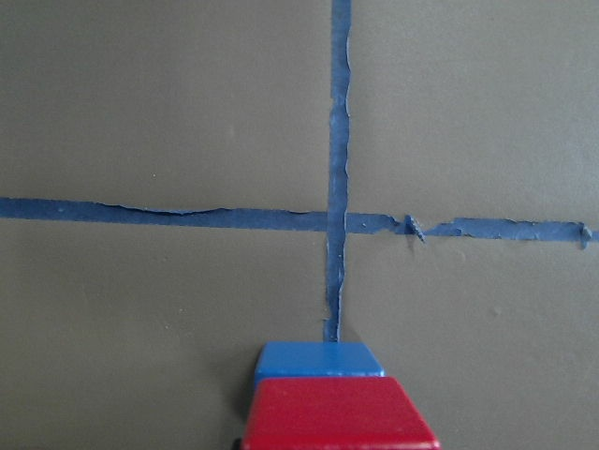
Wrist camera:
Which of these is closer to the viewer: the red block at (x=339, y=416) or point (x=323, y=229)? That would be the red block at (x=339, y=416).
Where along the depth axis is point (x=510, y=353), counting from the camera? Looks like 21.5 centimetres.
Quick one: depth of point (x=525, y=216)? 21.8 centimetres.
